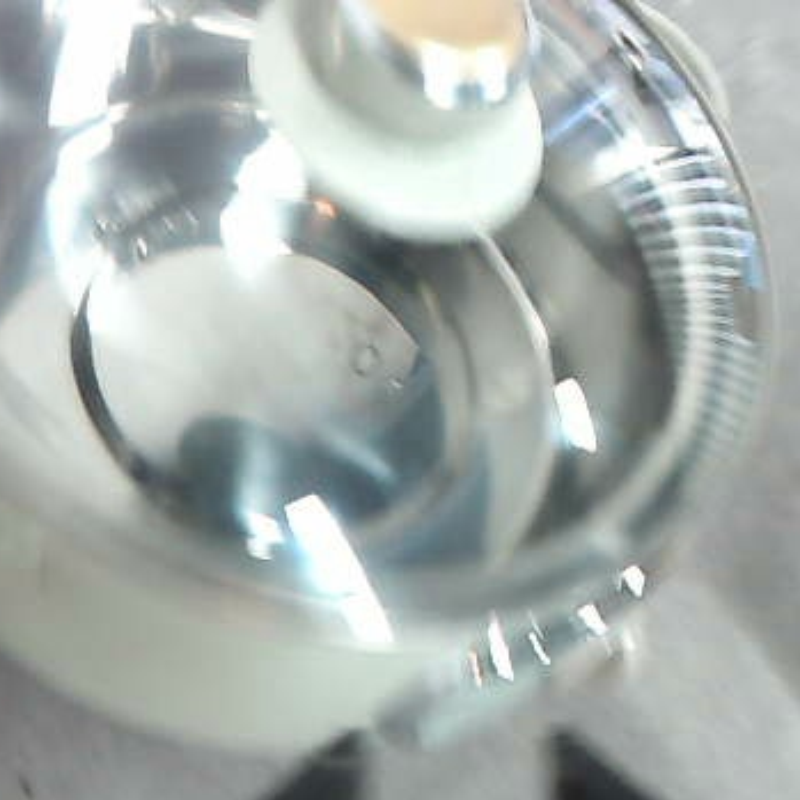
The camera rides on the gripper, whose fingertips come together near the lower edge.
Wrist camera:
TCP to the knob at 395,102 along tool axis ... 121 millimetres
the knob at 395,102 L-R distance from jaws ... left by 13 millimetres
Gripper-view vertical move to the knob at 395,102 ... up
